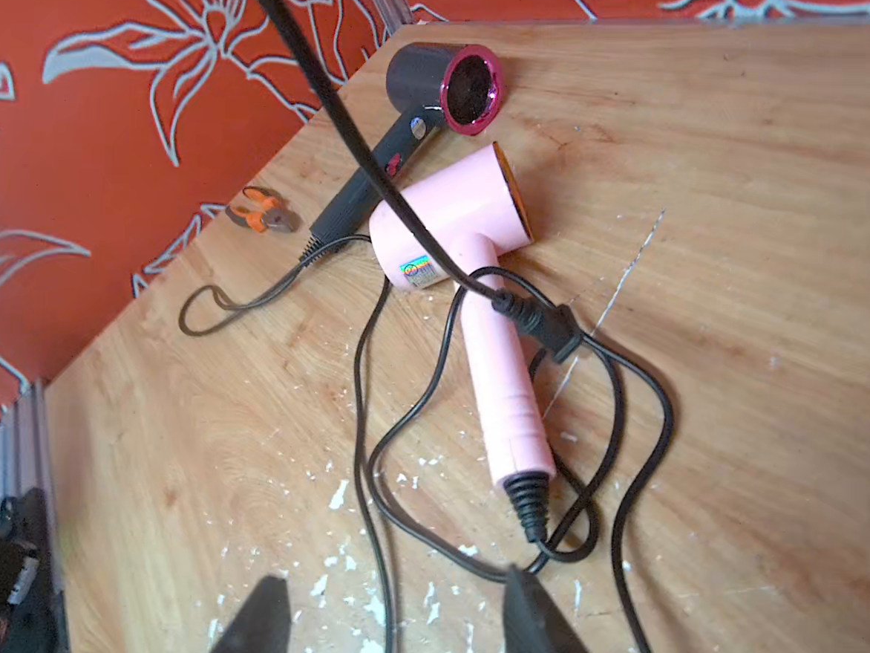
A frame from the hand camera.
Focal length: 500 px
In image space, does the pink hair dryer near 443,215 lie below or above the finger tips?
above
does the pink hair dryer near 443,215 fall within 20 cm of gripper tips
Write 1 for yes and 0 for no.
0
